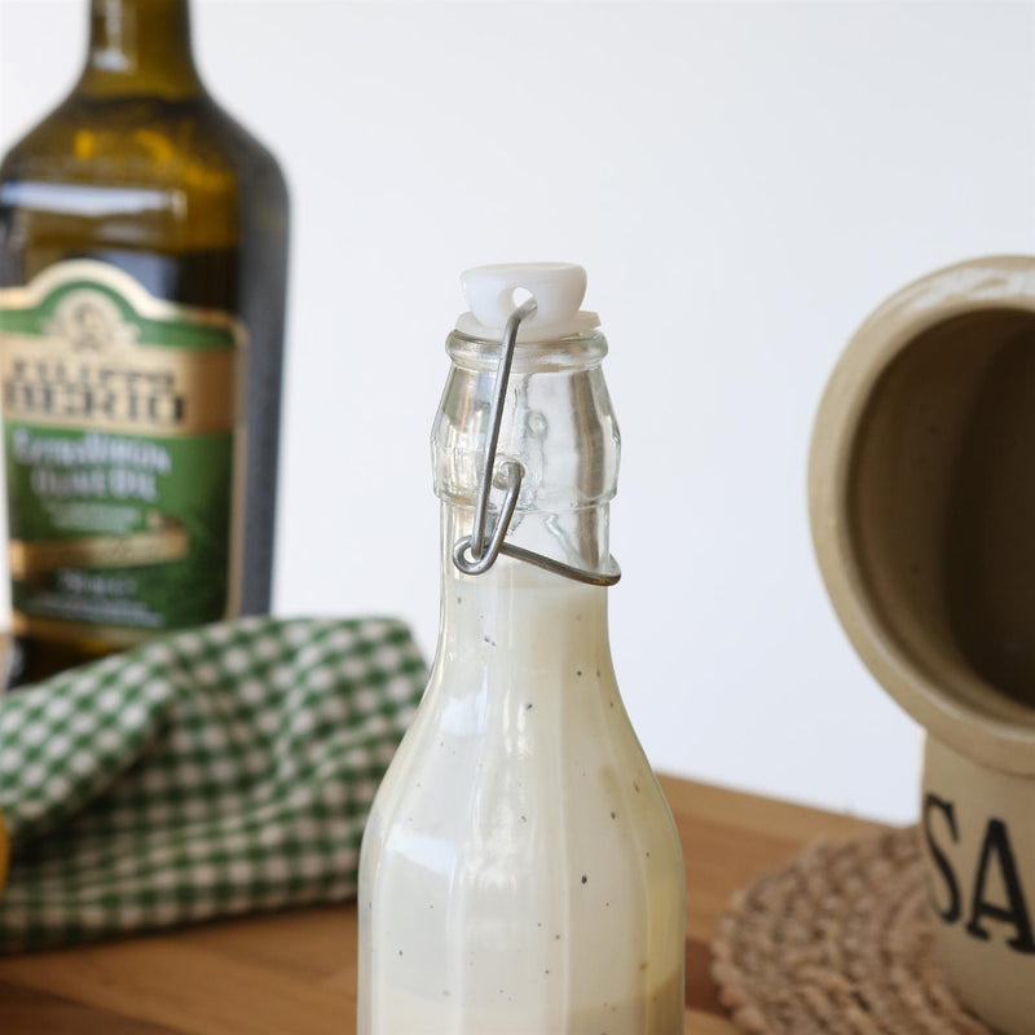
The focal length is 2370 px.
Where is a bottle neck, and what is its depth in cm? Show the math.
Position in the image: (525, 598)
Edge pixels: (439, 635), (606, 555)
Size in the image = √((606 − 439)² + (635 − 555)²) = 185 px
Real size ≈ 3.6 cm
Depth = focal length × real size ÷ size in the image = 2370 × 3.6 ÷ 185 = 46.1 cm
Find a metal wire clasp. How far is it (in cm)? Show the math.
Position in the image: (512, 472)
Edge pixels: (510, 315), (518, 558)
Size in the image = √((518 − 510)² + (558 − 315)²) = 243 px
Real size ≈ 4.6 cm
Depth = focal length × real size ÷ size in the image = 2370 × 4.6 ÷ 243 = 44.9 cm
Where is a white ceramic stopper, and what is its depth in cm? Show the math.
Position in the image: (515, 290)
Edge pixels: (465, 296), (595, 313)
Size in the image = √((595 − 465)² + (313 − 296)²) = 131 px
Real size ≈ 2.5 cm
Depth = focal length × real size ÷ size in the image = 2370 × 2.5 ÷ 131 = 45.2 cm
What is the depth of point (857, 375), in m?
0.538
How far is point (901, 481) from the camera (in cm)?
56.2
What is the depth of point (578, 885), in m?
0.455
